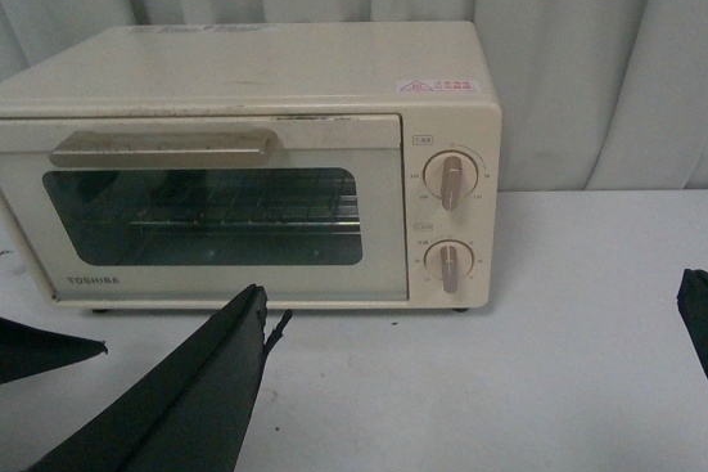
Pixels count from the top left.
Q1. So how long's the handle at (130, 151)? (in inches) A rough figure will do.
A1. Probably 5 inches.

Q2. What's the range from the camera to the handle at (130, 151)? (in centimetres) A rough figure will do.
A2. Estimated at 31 centimetres.

